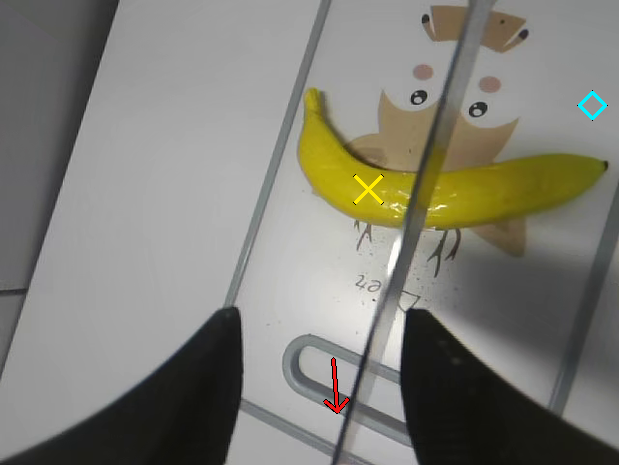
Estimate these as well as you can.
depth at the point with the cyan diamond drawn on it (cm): 28.0
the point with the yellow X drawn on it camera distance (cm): 28.5
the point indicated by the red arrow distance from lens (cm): 31.2
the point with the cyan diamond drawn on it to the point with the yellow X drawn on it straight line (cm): 13.9
